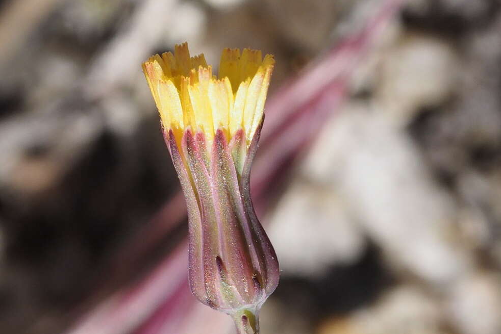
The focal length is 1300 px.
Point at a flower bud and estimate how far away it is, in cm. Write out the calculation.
Location: (219, 169)
Endpoints: (202, 56), (238, 311)
Span in the image = √((238 - 202)² + (311 - 56)²) = 258 px
True span ≈ 1.1 cm
Depth = focal length · true span / span in the image = 1300 · 1.1 / 258 = 5.5 cm
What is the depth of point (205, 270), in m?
0.058
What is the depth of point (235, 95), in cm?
5.8
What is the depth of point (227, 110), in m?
0.057
